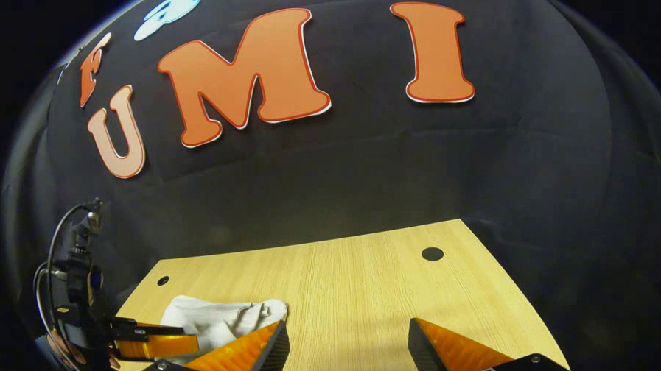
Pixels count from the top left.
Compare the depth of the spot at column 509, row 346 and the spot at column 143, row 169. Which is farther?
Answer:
The spot at column 143, row 169
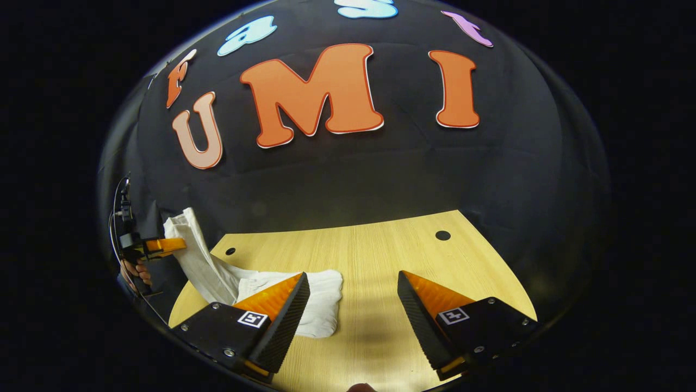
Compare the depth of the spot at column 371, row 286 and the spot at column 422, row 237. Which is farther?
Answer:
The spot at column 422, row 237
